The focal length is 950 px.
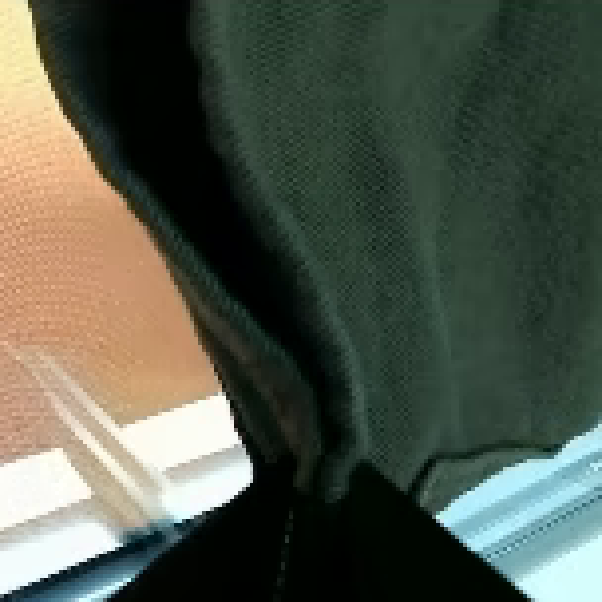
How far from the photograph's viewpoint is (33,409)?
199 mm

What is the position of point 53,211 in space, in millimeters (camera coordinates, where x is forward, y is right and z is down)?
(187, -49, -17)

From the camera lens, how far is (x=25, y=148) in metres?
0.180

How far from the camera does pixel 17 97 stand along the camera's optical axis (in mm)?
176

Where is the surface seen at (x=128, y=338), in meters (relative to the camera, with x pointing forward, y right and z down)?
(0.206, -0.037, 0.008)

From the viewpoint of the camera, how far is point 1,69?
17.3 centimetres

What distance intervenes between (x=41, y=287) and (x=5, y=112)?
35 millimetres

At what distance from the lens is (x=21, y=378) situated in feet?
0.640

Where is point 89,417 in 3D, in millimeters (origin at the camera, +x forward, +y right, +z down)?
(207, -46, 26)

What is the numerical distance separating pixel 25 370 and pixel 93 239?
1.20 inches

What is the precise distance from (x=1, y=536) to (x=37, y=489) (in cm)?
1.3

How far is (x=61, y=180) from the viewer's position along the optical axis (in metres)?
0.186

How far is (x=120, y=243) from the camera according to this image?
0.198m

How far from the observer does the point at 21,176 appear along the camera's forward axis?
0.182 meters

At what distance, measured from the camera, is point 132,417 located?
0.698 ft
